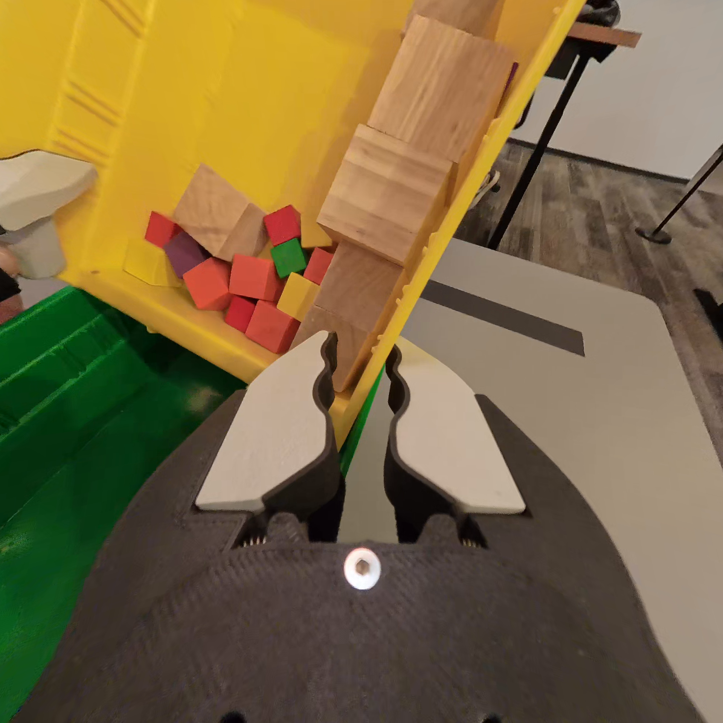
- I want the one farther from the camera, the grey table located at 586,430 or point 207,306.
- The grey table located at 586,430 is the farther one.
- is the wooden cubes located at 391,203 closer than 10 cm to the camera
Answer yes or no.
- No
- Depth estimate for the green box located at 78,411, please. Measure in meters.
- Depth: 0.221 m.
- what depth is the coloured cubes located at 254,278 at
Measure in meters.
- About 0.187 m from the camera.
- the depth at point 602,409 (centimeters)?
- Its depth is about 31.5 cm.
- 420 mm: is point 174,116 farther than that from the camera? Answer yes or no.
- No
